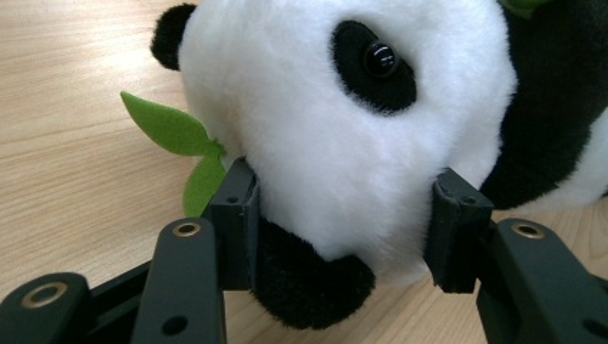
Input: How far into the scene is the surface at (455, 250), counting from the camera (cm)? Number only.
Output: 7.4
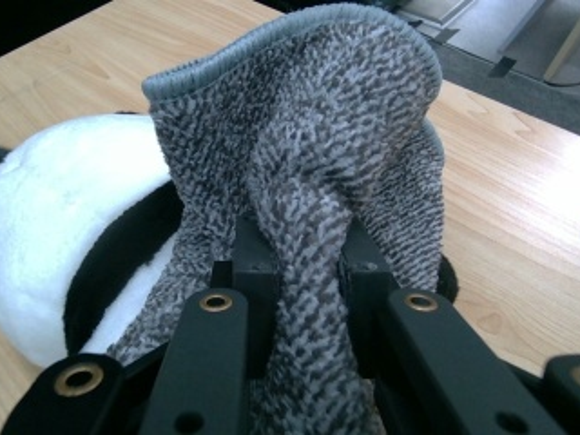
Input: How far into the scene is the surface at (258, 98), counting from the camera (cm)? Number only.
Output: 9.0
